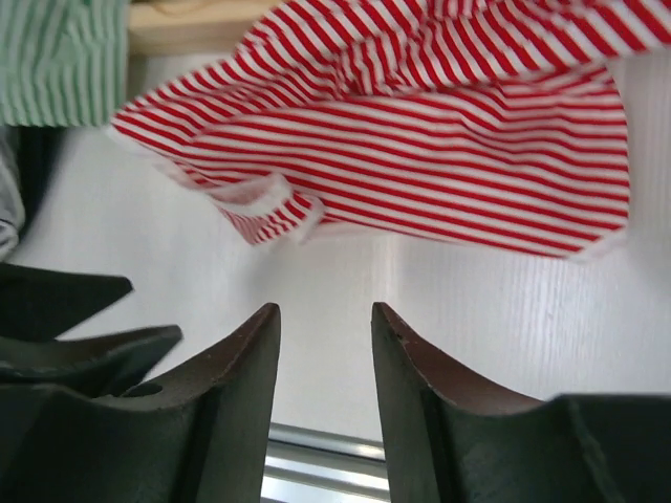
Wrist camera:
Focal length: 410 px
> Which is the more distant of the spot at pixel <181, 213> and the spot at pixel <451, 127>?
The spot at pixel <181, 213>.
> depth of the spot at pixel <101, 260>
39.6 centimetres.
> Work out how far the spot at pixel <468, 117> is from the camera's viewpoint.
26.0 centimetres.
> dist the spot at pixel <604, 421> to the spot at pixel <451, 127>?
25.4 centimetres.
> Straight-line distance, the spot at pixel <101, 260> to the spot at pixel <107, 270>?
1.2 centimetres.
> Find which of the spot at pixel <107, 270> and the spot at pixel <392, 170> lies farther from the camera.
The spot at pixel <107, 270>.
